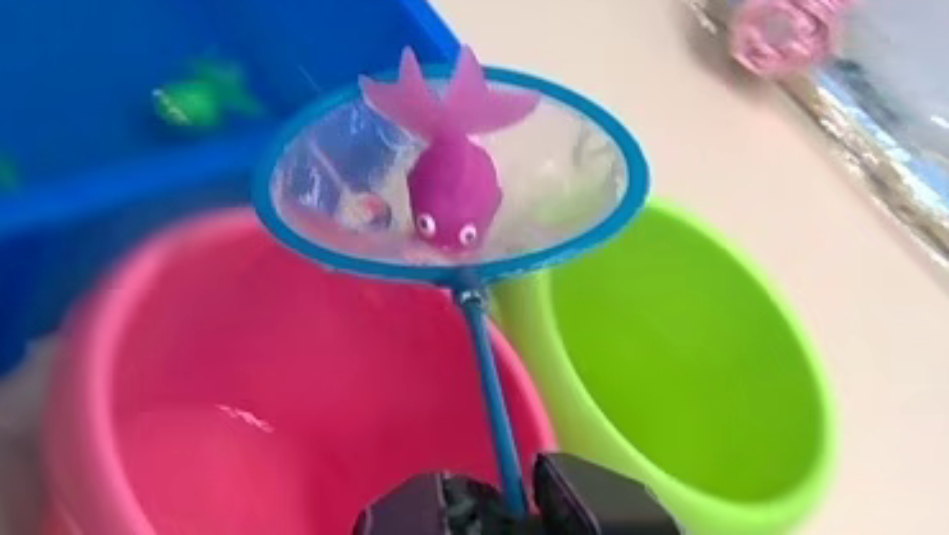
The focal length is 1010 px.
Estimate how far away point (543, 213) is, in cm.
18.3
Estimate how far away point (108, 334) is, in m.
0.200
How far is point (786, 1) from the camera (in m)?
0.557
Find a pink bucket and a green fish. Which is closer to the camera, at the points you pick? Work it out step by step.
Pink bucket: pixel (244, 392), depth ≈ 26.7 cm
Green fish: pixel (198, 103), depth ≈ 33.5 cm
Comparison: 26.7 < 33.5
Closer to the camera: pink bucket
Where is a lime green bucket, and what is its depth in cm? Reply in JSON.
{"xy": [676, 372], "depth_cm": 33.6}
